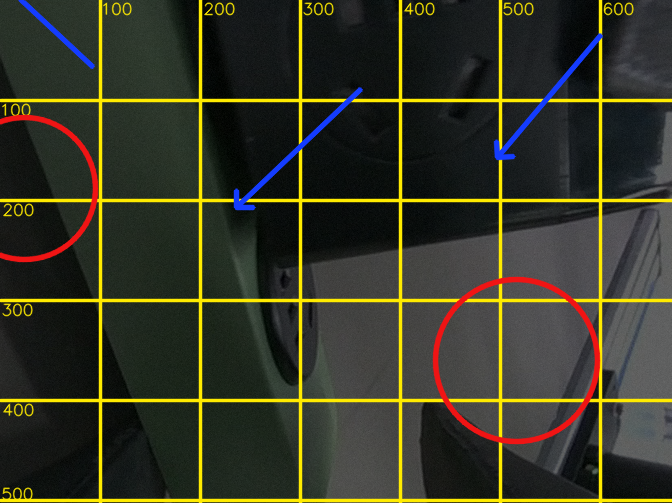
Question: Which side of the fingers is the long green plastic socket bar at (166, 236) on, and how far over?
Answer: I'd say 2.0 cm to the left.

